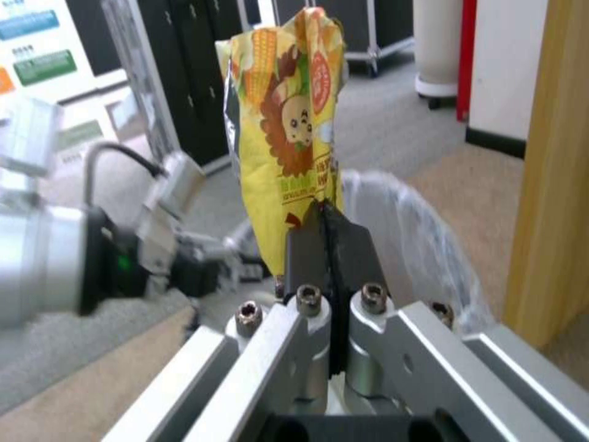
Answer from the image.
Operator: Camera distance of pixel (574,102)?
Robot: 13.0 inches
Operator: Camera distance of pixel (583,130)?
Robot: 13.5 inches
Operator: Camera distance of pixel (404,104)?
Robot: 59.5 inches
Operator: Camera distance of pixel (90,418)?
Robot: 25.8 inches
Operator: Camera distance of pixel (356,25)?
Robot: 81.8 inches
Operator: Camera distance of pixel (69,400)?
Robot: 27.9 inches
